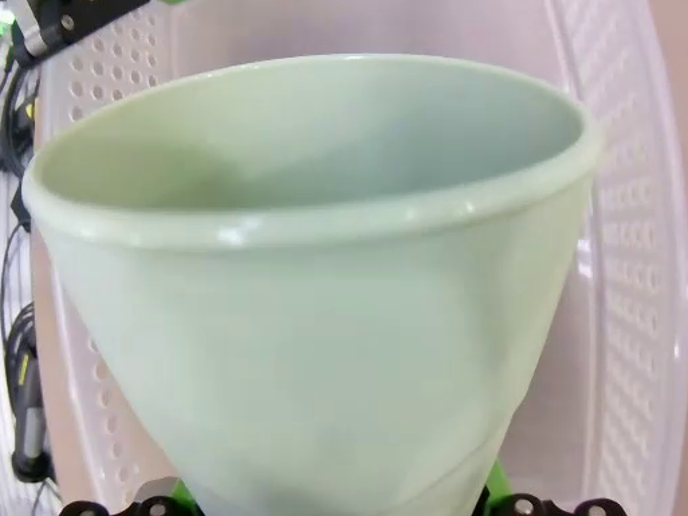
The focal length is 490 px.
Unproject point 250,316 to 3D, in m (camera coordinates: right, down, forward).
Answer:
(-0.010, 0.006, 0.051)

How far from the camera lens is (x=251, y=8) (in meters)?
0.239

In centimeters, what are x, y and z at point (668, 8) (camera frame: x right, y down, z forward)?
(14.7, -11.6, 16.6)

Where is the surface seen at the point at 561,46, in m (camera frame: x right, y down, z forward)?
(0.094, -0.094, 0.185)

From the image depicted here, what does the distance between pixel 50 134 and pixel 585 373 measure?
9.21 inches

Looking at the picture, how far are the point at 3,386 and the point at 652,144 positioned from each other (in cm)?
72.5

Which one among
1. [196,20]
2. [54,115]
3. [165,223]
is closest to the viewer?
[165,223]

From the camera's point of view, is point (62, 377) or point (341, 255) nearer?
point (341, 255)

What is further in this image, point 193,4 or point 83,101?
point 193,4

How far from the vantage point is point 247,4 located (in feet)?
0.790

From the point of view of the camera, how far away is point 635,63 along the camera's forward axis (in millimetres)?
112

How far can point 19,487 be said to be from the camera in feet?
1.739

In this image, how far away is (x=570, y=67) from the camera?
184 mm

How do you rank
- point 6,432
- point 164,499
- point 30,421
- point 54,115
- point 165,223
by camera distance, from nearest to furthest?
point 165,223, point 164,499, point 54,115, point 30,421, point 6,432

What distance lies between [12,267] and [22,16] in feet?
1.713

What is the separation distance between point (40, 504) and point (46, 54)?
62.6cm

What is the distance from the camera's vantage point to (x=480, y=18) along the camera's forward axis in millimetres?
198

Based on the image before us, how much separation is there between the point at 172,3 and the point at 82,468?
0.292 meters

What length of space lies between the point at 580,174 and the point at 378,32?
18.8cm

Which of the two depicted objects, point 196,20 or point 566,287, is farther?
point 196,20

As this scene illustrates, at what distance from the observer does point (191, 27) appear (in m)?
0.254

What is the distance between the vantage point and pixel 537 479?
0.598 ft

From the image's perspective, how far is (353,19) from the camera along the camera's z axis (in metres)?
0.219
